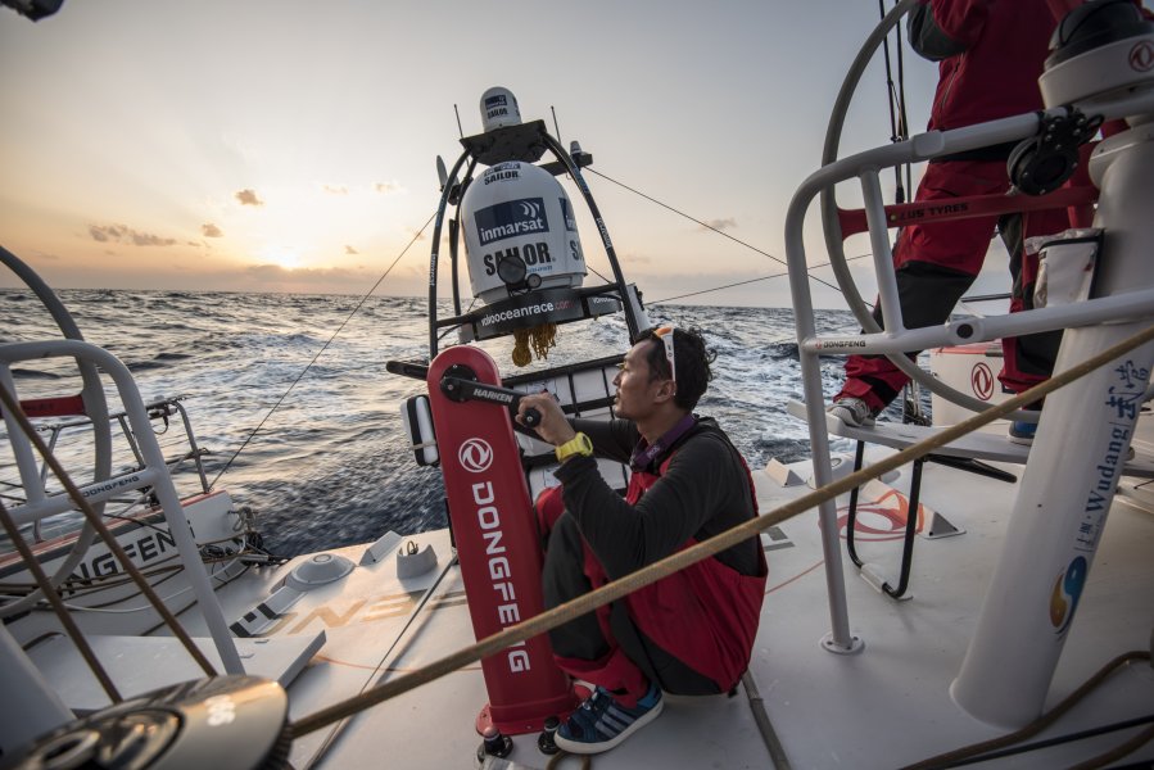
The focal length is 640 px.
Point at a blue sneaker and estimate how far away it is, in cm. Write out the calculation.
Position in the image: (606, 721)
Edges: (556, 742), (661, 700)
Span in the image = sqrt((661 - 556)^2 + (742 - 700)^2) = 113 px
Physical span ≈ 28.2 cm
Distance from the camera = focal length * physical span / span in the image = 640 * 28.2 / 113 = 159.7 cm
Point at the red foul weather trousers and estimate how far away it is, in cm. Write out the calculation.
Position in the image: (955, 271)
Edges: (878, 410), (1004, 163)
Span in the image = sqrt((1004 - 878)^2 + (410 - 163)^2) = 277 px
Physical span ≈ 82.6 cm
Distance from the camera = focal length * physical span / span in the image = 640 * 82.6 / 277 = 190.8 cm
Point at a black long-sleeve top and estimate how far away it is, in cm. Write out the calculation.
Position in the image: (665, 503)
Edges: (562, 490), (752, 506)
Span in the image = sqrt((752 - 562)^2 + (506 - 490)^2) = 191 px
Physical span ≈ 43.0 cm
Distance from the camera = focal length * physical span / span in the image = 640 * 43.0 / 191 = 144.1 cm
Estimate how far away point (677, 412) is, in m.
1.71
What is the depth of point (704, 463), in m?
1.49
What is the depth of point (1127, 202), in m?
1.22
